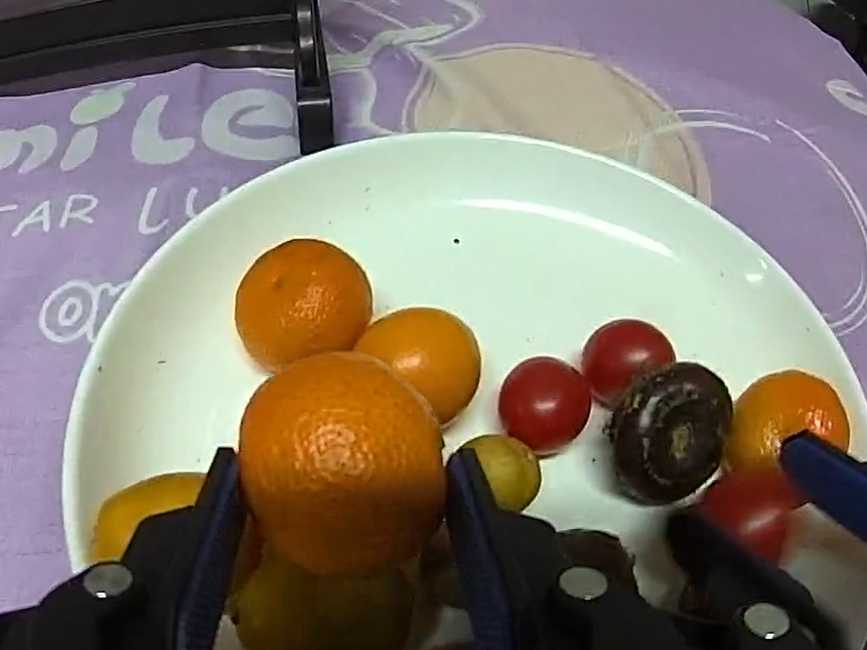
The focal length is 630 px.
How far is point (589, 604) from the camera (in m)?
0.071
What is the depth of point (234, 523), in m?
0.104
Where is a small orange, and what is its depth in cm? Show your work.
Location: (305, 296)
Edge pixels: (235, 317), (368, 281)
Span in the image = √((368 - 235)² + (317 - 281)²) = 138 px
Physical span ≈ 4.2 cm
Depth = focal length × physical span / span in the image = 630 × 4.2 / 138 = 19.2 cm
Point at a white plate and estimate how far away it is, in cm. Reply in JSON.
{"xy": [539, 241], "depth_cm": 24.0}
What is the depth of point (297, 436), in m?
0.107
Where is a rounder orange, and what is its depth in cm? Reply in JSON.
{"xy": [340, 440], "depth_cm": 10.6}
